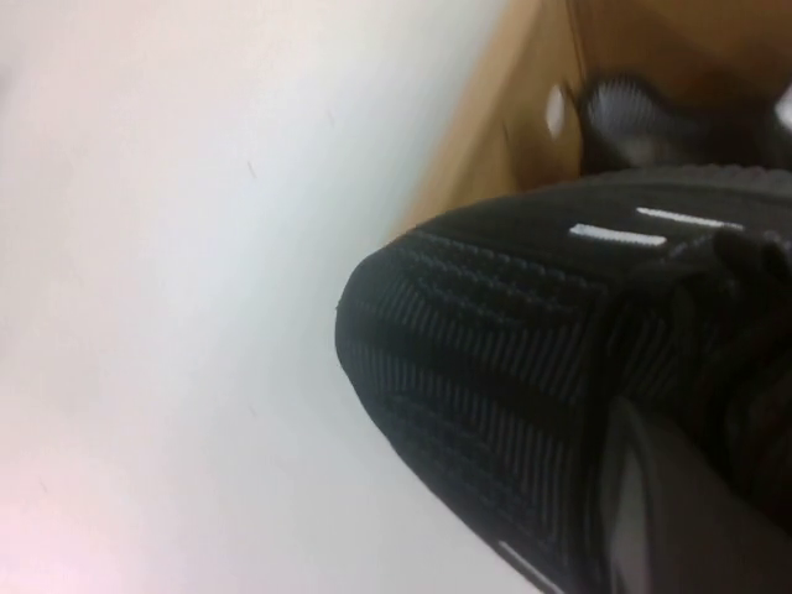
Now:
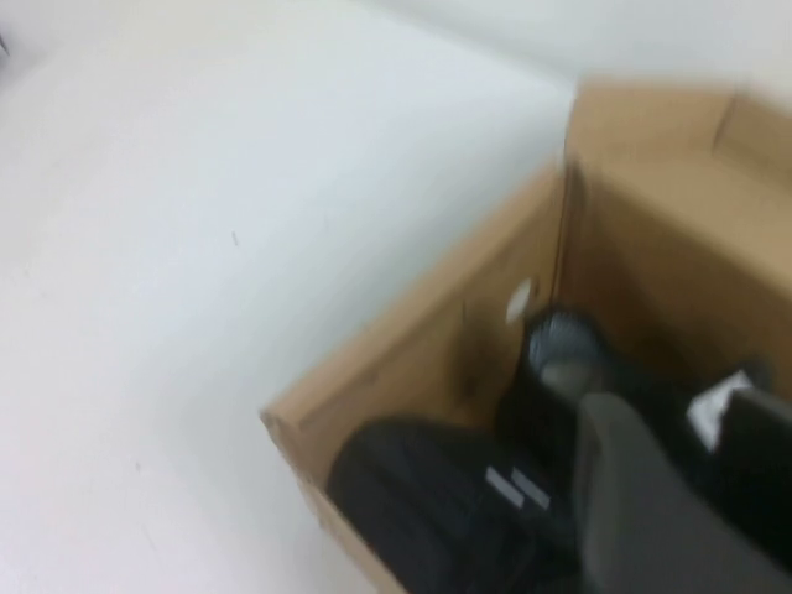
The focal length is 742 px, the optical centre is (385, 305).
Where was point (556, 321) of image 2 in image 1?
[603, 91]
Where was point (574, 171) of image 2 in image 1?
out of view
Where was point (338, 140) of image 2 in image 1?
[316, 36]
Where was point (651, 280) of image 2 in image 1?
[682, 17]
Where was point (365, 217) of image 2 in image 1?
[373, 97]
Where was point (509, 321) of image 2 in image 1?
[552, 132]
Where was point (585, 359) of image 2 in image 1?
[646, 121]
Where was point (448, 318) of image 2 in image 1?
[494, 144]
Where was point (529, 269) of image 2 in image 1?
[554, 65]
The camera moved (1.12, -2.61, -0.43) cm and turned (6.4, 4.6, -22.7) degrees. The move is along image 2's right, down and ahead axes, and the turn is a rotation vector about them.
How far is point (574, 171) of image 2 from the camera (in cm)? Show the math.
Match in image 1: out of view, so can't triangulate
Depth ≈ 40.2 cm
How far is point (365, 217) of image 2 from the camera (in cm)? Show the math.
Match in image 1: (373, 97)
Lens distortion: small
Without the rotation = (373, 97) rotated by (-6.4, -4.6, 22.7) degrees = (379, 182)
Parallax in y = 182 - 217 = -35 px
Pixels from centre = 182 - 305 = -123 px
Depth = (focal length * move down - pixels from centre * move ahead) / parallax = (742 * (-2.61) - (-123) * (-0.43)) / (-35) = (-1936.62 - 52.89) / (-35) = -1989.51 / (-35) = 56.8 cm
